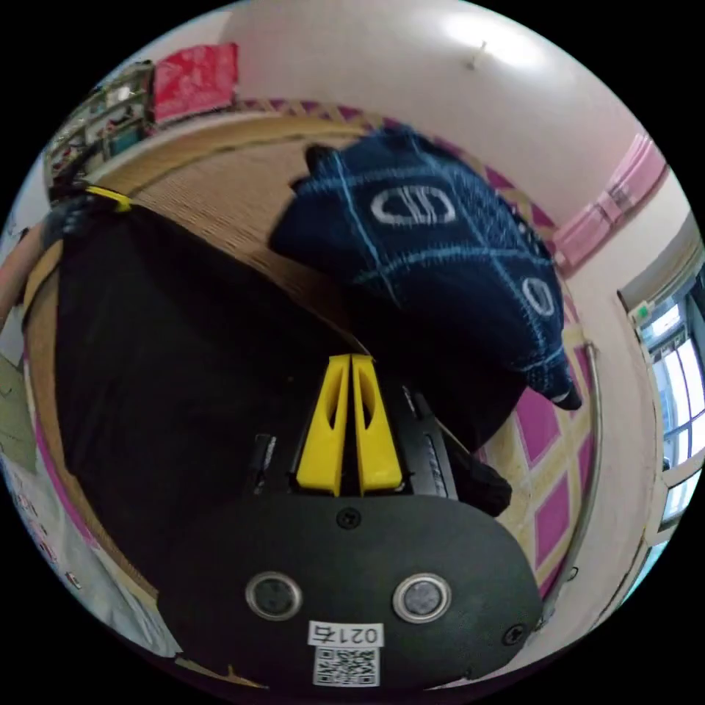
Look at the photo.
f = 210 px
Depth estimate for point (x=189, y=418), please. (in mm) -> 143 millimeters
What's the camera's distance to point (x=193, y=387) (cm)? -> 15.6 centimeters
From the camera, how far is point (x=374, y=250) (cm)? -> 14.6 centimeters
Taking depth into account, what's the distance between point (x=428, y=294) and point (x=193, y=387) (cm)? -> 21.7 centimeters
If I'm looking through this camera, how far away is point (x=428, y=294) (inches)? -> 5.7 inches
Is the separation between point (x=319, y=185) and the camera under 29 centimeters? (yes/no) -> Yes
